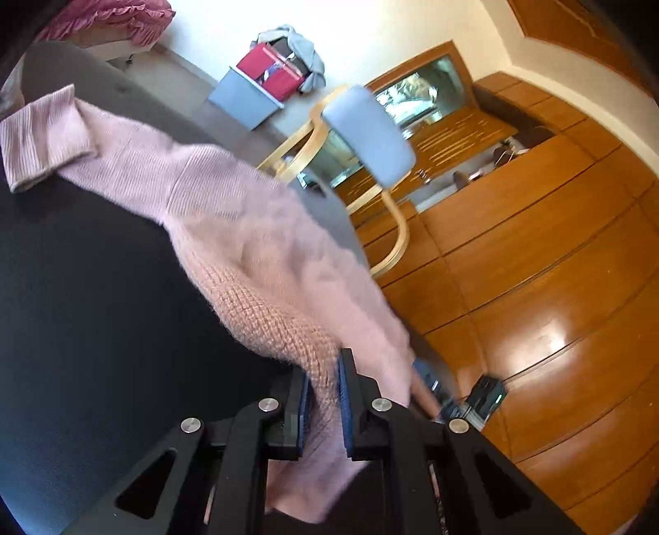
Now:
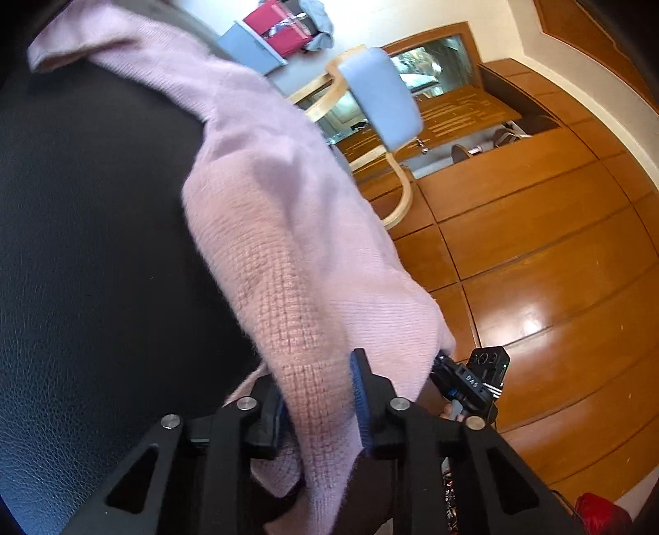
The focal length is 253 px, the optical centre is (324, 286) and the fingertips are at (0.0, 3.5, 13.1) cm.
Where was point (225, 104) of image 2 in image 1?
[179, 201]
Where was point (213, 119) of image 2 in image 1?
[168, 220]
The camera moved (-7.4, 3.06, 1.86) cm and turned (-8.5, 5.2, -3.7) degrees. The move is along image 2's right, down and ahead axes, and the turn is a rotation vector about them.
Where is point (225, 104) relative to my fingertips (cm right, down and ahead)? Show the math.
In image 1: (179, 201)
Lens distortion: too large to triangulate
Depth ≈ 16.9 cm
Right of the camera ≈ -8.8 cm
Down from the camera ≈ -16.3 cm
Offset = (right, down, depth) - fingertips = (-8.8, -16.3, 16.9) - (0.0, 3.5, 13.1) = (-8.8, -19.8, 3.8) cm
Between the fingers? no
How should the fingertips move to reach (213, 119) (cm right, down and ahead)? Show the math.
In image 1: (168, 220)
Lens distortion: too large to triangulate
Depth ≈ 15.6 cm
Right of the camera ≈ -8.9 cm
Down from the camera ≈ -13.4 cm
Offset = (right, down, depth) - fingertips = (-8.9, -13.4, 15.6) - (0.0, 3.5, 13.1) = (-8.9, -16.9, 2.5) cm
Between the fingers? no
